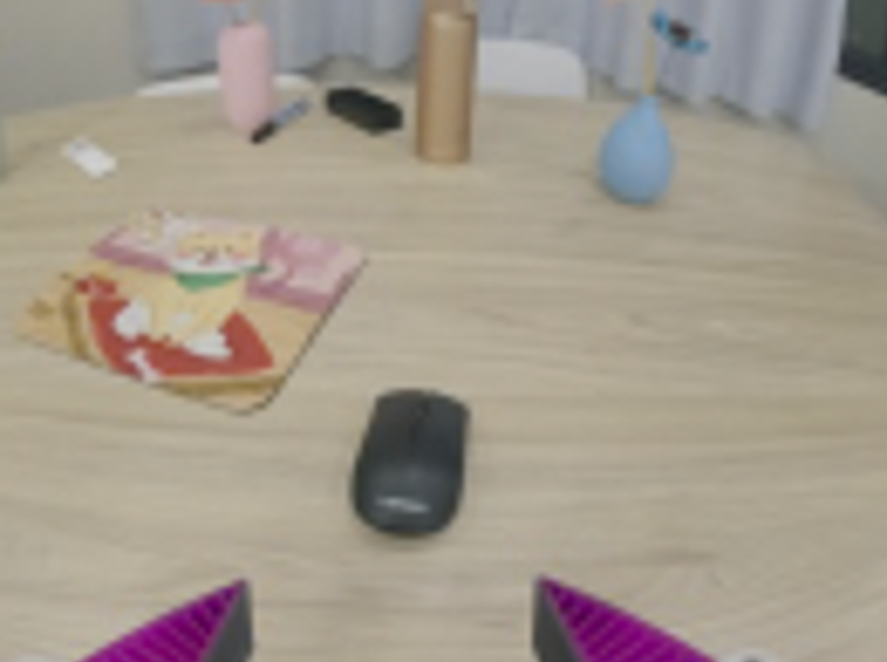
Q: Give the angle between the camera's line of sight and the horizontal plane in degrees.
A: 40 deg
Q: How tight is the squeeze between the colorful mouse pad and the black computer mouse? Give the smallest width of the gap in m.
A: 0.077 metres
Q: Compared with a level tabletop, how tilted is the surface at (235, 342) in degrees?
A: 1 deg
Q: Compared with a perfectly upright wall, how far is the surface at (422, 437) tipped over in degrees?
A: 81 deg
